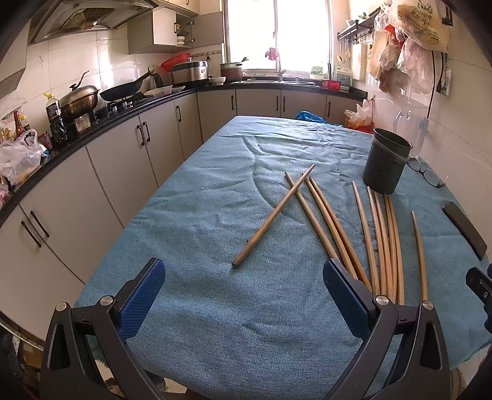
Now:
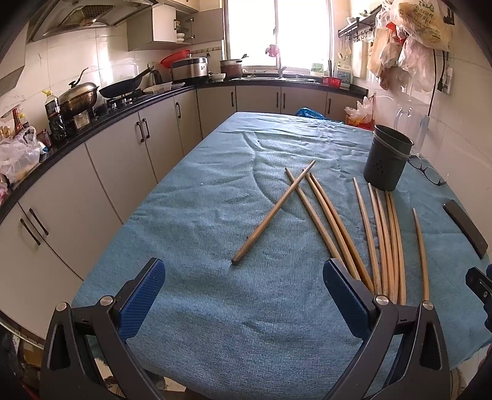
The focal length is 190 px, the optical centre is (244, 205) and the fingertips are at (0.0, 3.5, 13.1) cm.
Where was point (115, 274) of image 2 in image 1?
[117, 276]
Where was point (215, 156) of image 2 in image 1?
[215, 161]
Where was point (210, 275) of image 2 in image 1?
[211, 278]
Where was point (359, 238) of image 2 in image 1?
[357, 242]
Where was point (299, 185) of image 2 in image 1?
[298, 189]
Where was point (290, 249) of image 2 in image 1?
[289, 252]
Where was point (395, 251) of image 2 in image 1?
[393, 254]
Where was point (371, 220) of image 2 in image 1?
[370, 223]
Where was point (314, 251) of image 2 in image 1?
[313, 255]
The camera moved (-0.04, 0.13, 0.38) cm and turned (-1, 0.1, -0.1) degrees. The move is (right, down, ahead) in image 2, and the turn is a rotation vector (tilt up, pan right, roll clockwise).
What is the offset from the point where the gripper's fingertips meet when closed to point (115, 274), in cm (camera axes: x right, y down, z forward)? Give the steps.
Same point in image 1: (117, 276)
Lens distortion: too large to triangulate
Depth by eye ≈ 16.4 cm
Right of the camera ≈ -14.3 cm
Down from the camera ≈ 7.6 cm
From the fingertips = (right, down, depth) - fingertips = (-14.3, 7.6, 16.4) - (0.0, 3.5, 13.1) = (-14.3, 4.1, 3.3) cm
If I closed now, would that point be between the fingertips? no
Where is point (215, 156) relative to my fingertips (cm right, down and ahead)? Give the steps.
Same point in image 1: (215, 161)
Lens distortion: small
Corrected for the turn = (215, 161) rotated by (1, -0.1, 0.1) degrees = (215, 157)
Shift in y = 157 - 156 = 1 px, too small to triangulate
Depth by eye ≈ 35.6 cm
Right of the camera ≈ -5.7 cm
Down from the camera ≈ -9.4 cm
From the fingertips = (right, down, depth) - fingertips = (-5.7, -9.4, 35.6) - (0.0, 3.5, 13.1) = (-5.7, -12.9, 22.5) cm
If I closed now, would that point be between the fingertips? no
